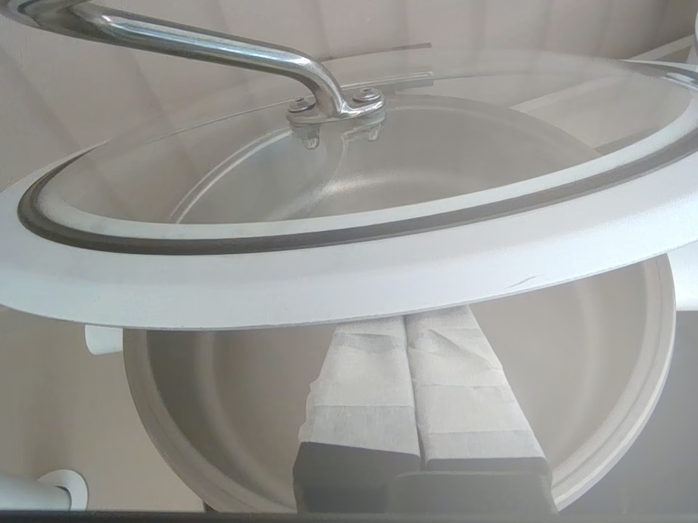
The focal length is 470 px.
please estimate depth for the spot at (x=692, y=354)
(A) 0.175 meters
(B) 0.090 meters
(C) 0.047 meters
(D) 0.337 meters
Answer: D
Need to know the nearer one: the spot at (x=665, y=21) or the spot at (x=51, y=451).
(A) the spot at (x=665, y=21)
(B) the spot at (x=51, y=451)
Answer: B
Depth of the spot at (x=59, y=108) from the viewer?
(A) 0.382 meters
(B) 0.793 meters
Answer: A
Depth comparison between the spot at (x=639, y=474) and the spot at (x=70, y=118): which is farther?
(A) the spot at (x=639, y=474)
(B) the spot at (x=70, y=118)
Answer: B
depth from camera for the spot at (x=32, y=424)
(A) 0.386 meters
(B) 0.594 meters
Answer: A
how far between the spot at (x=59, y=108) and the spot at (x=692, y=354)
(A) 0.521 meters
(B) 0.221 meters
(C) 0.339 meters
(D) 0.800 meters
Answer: A
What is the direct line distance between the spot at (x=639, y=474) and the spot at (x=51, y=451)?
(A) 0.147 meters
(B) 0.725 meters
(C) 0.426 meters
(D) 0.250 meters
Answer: C
